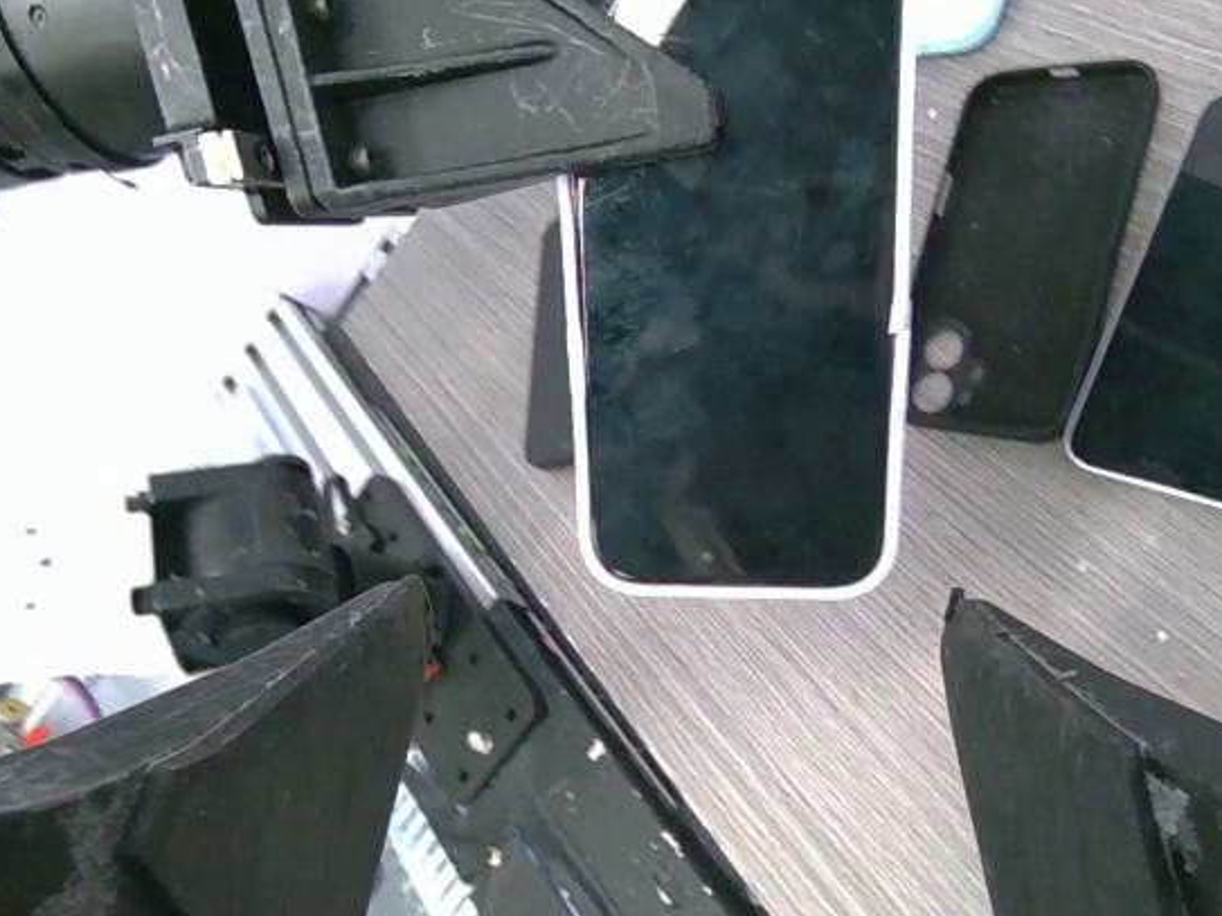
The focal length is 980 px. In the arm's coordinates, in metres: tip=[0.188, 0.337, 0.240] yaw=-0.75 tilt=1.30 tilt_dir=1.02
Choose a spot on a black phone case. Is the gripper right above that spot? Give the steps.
Black phone case: at (1054, 124)
Going straight down, the gripper lands at: (1072, 754)
Gap right in the picture: about 0.026 m
Gap up in the picture: about 0.239 m
Picture right, in the arm's axes = (cos(yaw), sin(yaw)) = (cos(-0.75), sin(-0.75)) = (0.732, -0.682)
Picture up, in the arm's axes = (-sin(yaw), cos(yaw)) = (0.682, 0.732)
Move = gap right * picture right + gap up * picture up = 0.026 * (0.732, -0.682) + 0.239 * (0.682, 0.732) = (0.182, 0.157) m
Target = tip + move = (0.188, 0.337) + (0.182, 0.157) = (0.370, 0.494) m
Length of the move = sqrt(0.182^2 + 0.157^2) = 0.240 m
Lined up (within 0.02 m)? 0.240 >= 0.02, so no
